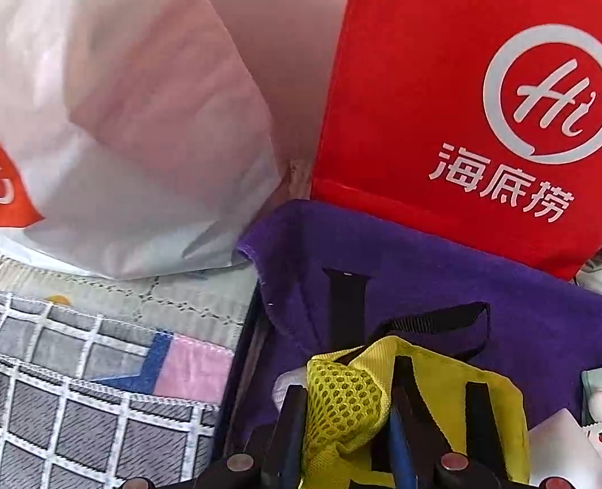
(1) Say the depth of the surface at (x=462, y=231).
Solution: 215 millimeters
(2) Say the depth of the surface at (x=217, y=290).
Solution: 214 millimeters
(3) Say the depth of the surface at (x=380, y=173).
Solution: 202 millimeters
